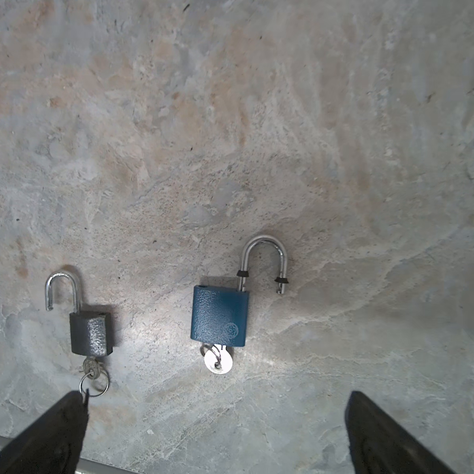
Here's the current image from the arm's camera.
[INFO] the padlock at pixel column 221, row 305 lateral offset from the jaws: 1.0 centimeters right
[INFO] remaining TCP advance to the padlock at pixel column 221, row 305: 8.3 centimeters
